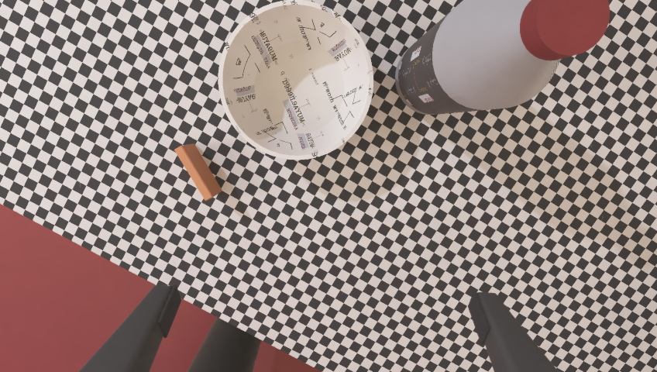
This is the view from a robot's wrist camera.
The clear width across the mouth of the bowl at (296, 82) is 0.114 meters.
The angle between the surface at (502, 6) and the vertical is 28 deg.
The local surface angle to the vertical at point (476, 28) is 28 deg.
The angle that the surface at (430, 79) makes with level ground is 90 deg.
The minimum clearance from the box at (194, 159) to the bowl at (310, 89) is 0.053 meters.
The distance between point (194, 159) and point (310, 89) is 0.120 meters.
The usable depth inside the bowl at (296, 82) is 0.047 meters.
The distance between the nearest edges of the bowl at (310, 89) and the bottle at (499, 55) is 0.028 meters.
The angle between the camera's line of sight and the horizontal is 81 deg.
